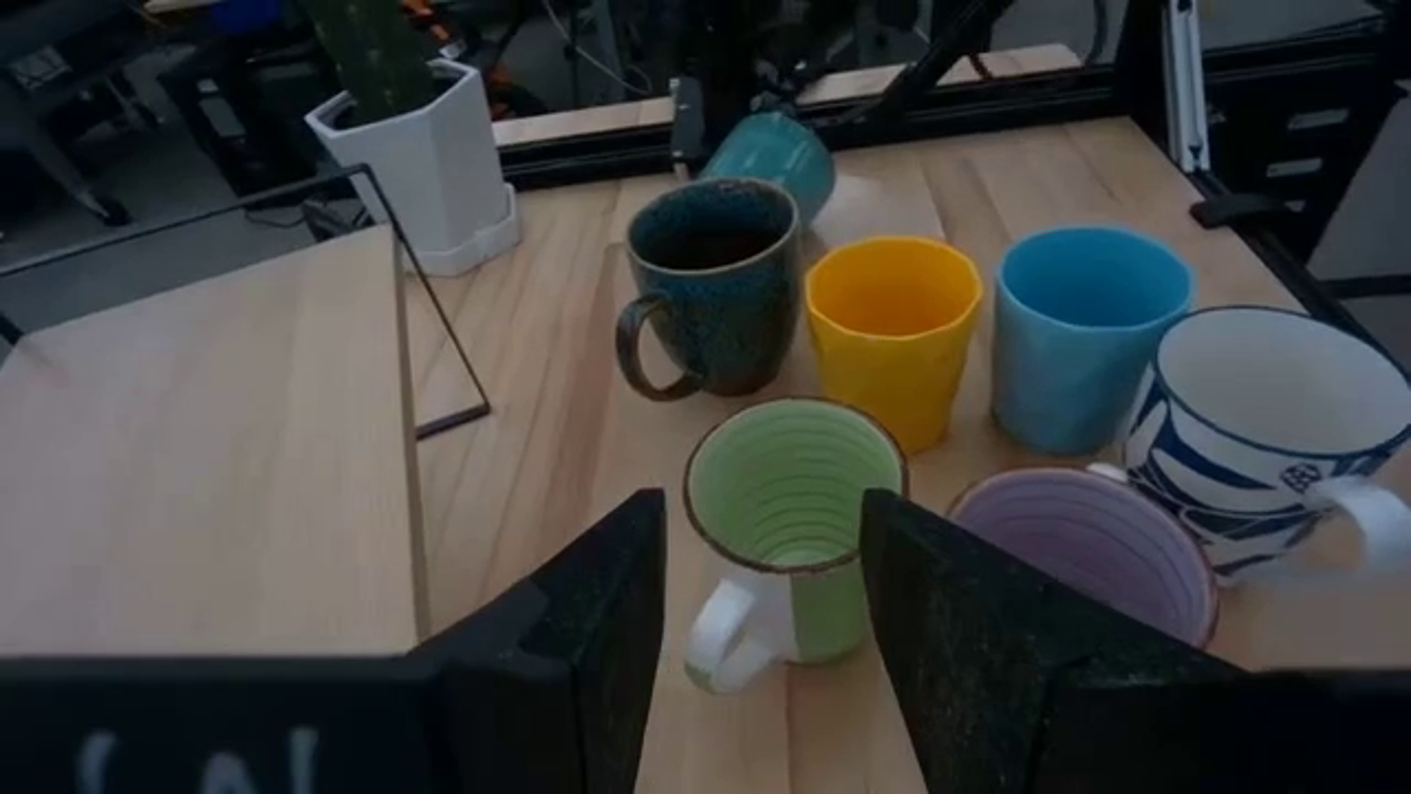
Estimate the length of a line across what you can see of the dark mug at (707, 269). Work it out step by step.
Physical size ≈ 12.5 cm
Opposite edges: (707, 181), (707, 389)
Size in pixels = 389 - 181 = 208 px
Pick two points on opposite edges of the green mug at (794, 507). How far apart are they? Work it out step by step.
Physical size ≈ 11.2 cm
Opposite edges: (793, 398), (797, 662)
Size in pixels = √((797 - 793)² + (662 - 398)²) = 264 px
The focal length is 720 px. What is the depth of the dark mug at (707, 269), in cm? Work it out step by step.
Distance from the camera = focal length · physical size / size in pixels = 720 · 12.5 / 208 = 43.3 cm
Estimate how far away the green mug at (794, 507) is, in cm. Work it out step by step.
Distance from the camera = focal length · physical size / size in pixels = 720 · 11.2 / 264 = 30.5 cm
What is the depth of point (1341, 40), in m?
0.639
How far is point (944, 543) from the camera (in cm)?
8.5
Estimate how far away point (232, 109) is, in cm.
266.7
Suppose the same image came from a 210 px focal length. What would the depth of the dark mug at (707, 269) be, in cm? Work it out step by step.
Distance from the camera = focal length · physical size / size in pixels = 210 · 12.5 / 208 = 12.6 cm
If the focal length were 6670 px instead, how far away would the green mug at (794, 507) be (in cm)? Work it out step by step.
Distance from the camera = focal length · physical size / size in pixels = 6670 · 11.2 / 264 = 283.0 cm
